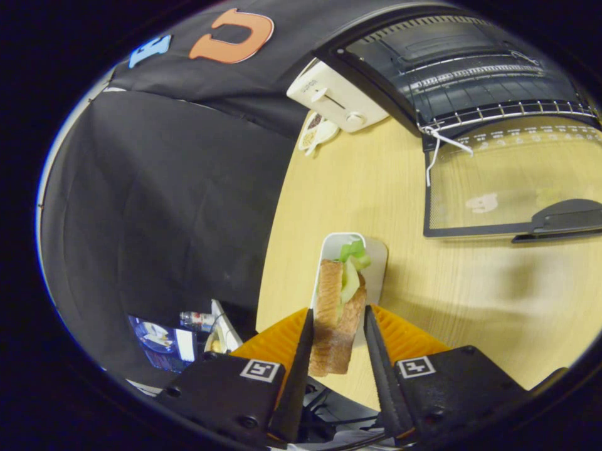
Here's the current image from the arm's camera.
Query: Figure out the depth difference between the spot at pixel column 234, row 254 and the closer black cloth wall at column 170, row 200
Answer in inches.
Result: 5.1 in
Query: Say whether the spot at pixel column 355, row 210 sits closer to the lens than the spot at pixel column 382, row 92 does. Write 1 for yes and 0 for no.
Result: 0
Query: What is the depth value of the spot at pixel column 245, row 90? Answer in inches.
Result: 22.4 in
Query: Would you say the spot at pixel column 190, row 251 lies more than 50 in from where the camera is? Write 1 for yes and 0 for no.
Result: 0
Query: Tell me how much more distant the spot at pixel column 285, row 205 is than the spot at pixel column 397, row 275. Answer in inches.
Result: 10.5 in
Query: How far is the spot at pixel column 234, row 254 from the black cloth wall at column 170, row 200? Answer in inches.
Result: 14.5 in
